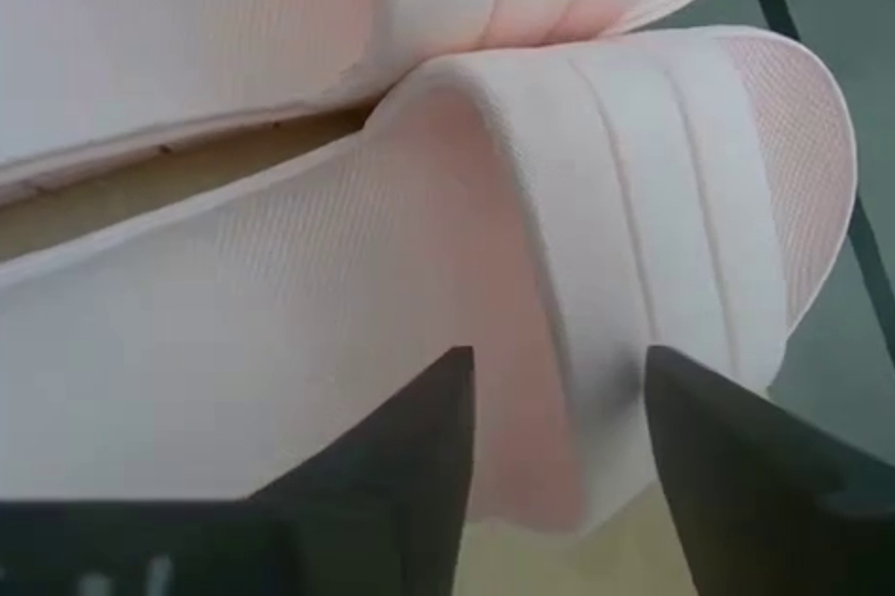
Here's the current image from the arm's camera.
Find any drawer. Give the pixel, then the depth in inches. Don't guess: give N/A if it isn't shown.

N/A

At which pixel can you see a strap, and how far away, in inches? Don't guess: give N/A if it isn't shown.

column 619, row 241, 5 inches

